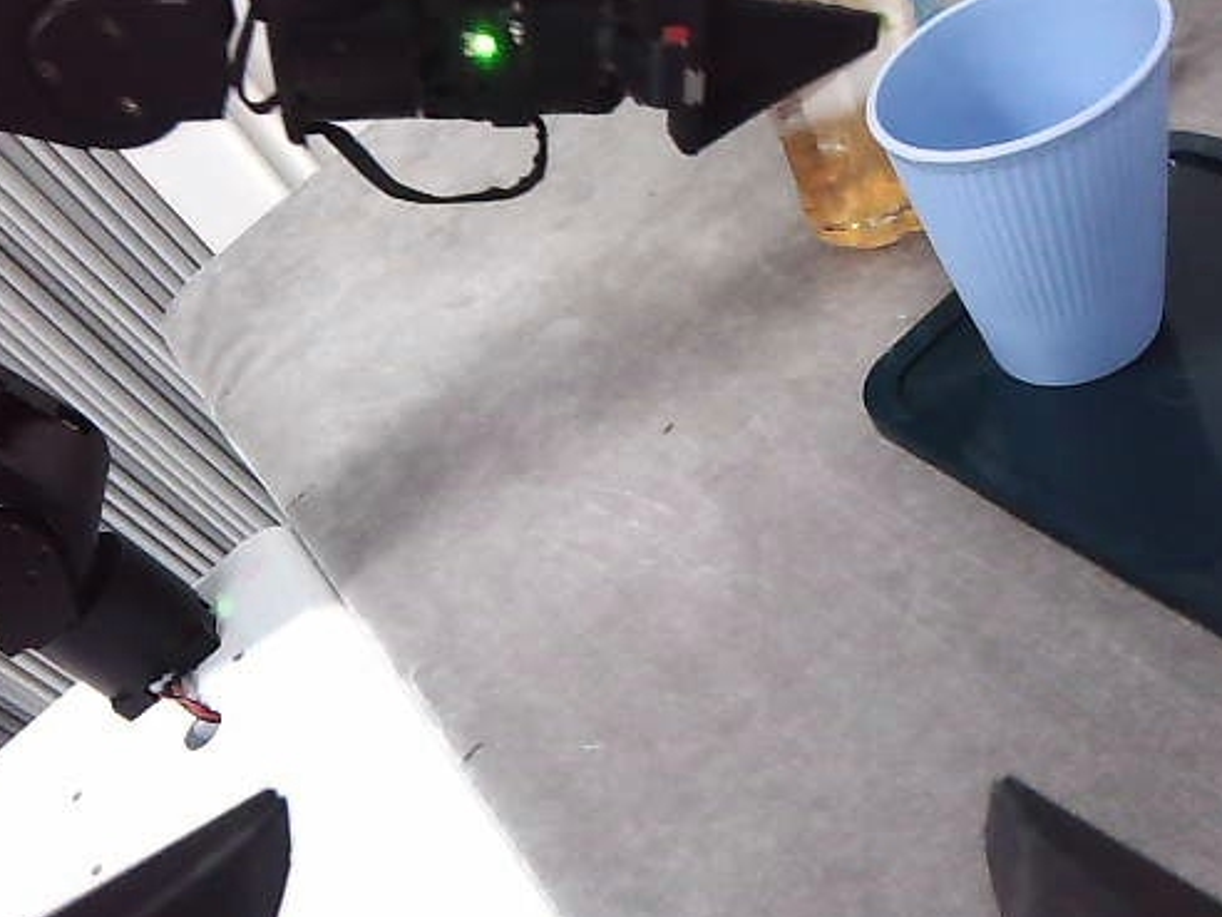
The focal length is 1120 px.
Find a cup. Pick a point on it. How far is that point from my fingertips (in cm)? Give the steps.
Where the fingertips would meet: at (647, 819), depth: about 12.3 cm
Cup: at (1019, 80), depth: about 35.2 cm
Ahead = object depth - fingertip depth = 35.2 - 12.3 = 22.9 cm
Right of the fingertips: about 11.8 cm
Down from the fingertips: about -17.7 cm
Distance = sqrt(ahead^2 + right^2 + down^2) = sqrt(22.9^2 + 11.8^2 + (-17.7)^2) = 31.3 cm
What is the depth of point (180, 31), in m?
0.32
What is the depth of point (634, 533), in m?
0.44
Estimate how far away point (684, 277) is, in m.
0.53
